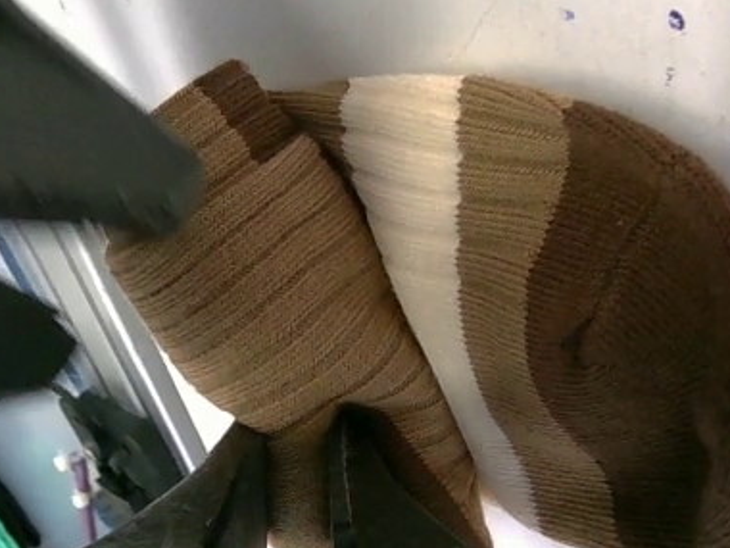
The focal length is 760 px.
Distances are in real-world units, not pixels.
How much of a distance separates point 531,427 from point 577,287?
0.029m

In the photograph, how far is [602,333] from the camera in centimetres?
10.5

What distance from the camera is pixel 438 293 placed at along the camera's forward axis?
11.7 centimetres

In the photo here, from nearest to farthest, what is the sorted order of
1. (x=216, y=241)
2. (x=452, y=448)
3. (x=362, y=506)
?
(x=362, y=506), (x=216, y=241), (x=452, y=448)

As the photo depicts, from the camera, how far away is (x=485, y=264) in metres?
0.109

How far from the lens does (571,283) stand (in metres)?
0.103

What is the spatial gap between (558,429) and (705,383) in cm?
2.5

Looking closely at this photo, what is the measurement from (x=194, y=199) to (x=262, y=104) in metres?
0.032

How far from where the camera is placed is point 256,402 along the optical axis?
0.123m

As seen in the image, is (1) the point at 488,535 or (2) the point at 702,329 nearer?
(2) the point at 702,329

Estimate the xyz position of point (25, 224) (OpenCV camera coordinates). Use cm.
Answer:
(-3.5, -0.5, 7.7)

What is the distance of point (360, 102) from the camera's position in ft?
0.373

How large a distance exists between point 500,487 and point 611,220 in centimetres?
6.1

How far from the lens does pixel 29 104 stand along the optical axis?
3.12 inches

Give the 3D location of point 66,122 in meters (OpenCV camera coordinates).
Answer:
(-0.032, -0.016, 0.081)

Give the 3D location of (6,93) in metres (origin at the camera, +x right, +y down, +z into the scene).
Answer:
(-0.037, -0.019, 0.078)

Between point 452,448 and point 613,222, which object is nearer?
point 613,222

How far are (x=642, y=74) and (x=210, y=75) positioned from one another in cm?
6.2

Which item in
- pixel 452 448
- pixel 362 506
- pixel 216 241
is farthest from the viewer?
pixel 452 448

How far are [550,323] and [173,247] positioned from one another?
5.7 cm

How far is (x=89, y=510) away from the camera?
41.1cm

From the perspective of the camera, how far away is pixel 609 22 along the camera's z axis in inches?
3.74
